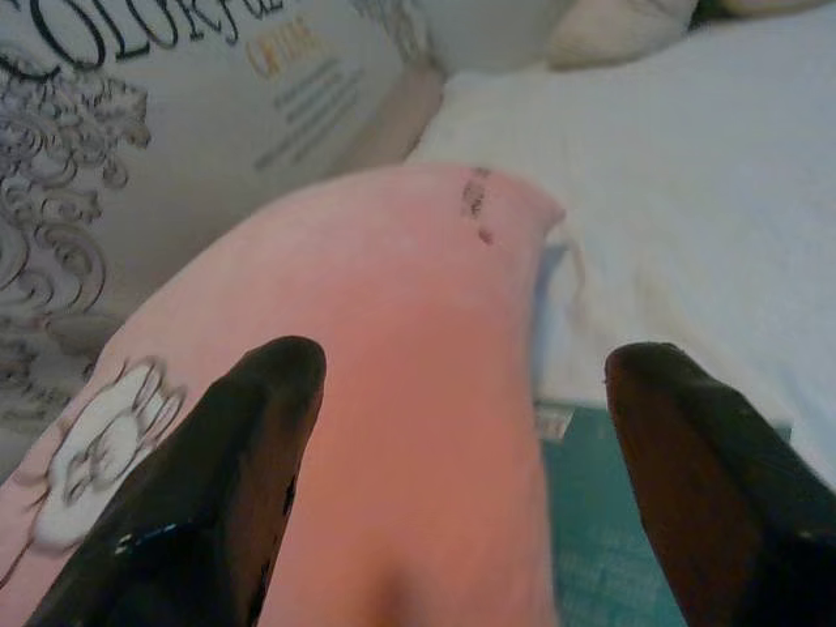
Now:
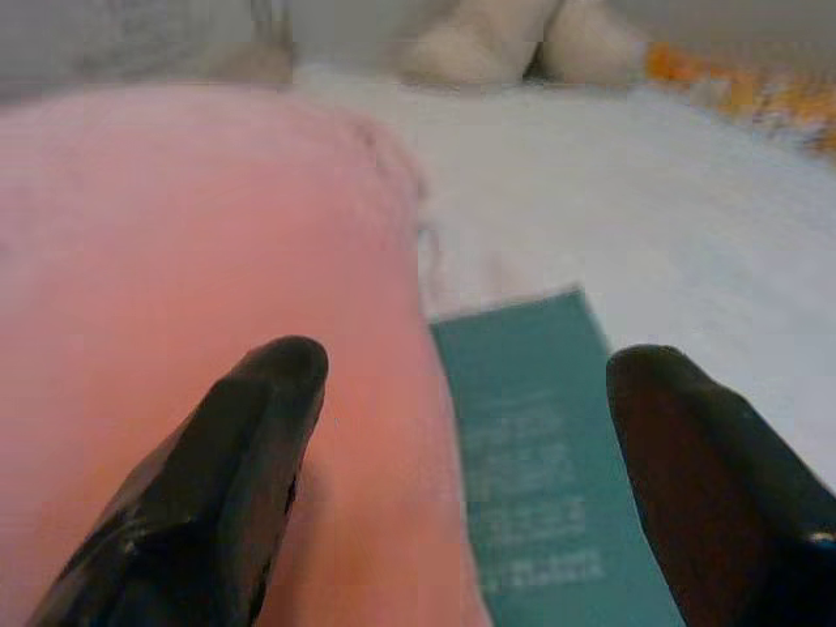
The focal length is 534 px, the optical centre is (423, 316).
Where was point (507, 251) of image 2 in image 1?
[659, 260]
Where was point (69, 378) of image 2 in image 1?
hidden
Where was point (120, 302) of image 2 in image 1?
hidden
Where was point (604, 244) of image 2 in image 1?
[782, 231]
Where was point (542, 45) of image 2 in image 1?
out of view
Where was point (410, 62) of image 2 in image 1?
[554, 49]
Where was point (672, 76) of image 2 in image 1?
out of view
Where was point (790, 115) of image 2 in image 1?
out of view
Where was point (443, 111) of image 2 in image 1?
[593, 96]
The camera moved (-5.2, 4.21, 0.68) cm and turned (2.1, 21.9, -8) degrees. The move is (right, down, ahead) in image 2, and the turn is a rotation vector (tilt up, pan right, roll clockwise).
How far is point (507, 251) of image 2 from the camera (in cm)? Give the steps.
Same point in image 1: (659, 260)
Lens distortion: small
Without the rotation = (659, 260) rotated by (-2.1, -21.9, 8) degrees = (445, 301)
Parallax in x = 445 - 507 = -62 px
Pixels from centre = 445 - 423 = 22 px
Depth = (focal length * move right - pixels from centre * move ahead) / parallax = (534 * (-5.2) - 22 * 0.68) / (-62) = (-2776.8 - 14.96) / (-62) = -2791.76 / (-62) = 45.0 cm
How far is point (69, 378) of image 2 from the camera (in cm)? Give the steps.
Same point in image 1: hidden, so can't triangulate
Estimated depth: about 13.3 cm
